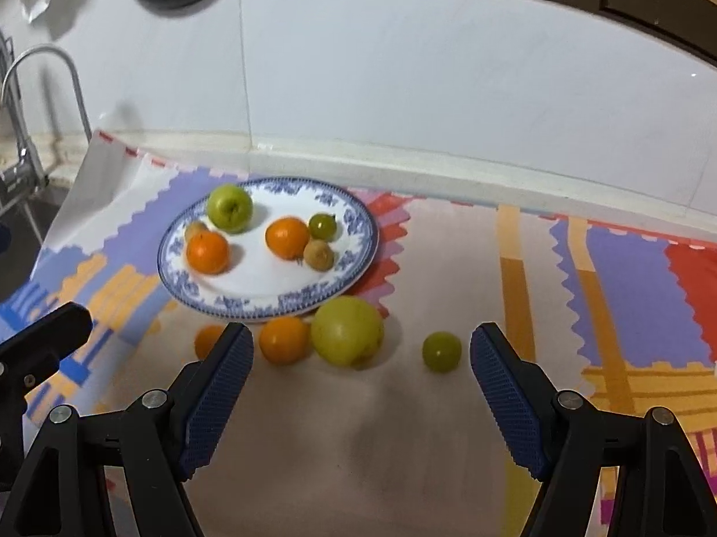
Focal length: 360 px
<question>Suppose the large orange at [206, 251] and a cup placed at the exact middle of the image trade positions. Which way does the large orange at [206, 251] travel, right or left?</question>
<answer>right</answer>
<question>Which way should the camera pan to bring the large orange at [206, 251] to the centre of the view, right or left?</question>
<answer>left</answer>
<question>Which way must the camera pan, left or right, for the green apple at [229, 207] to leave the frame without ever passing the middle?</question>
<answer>right</answer>
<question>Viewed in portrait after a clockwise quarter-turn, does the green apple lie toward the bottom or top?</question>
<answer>top</answer>
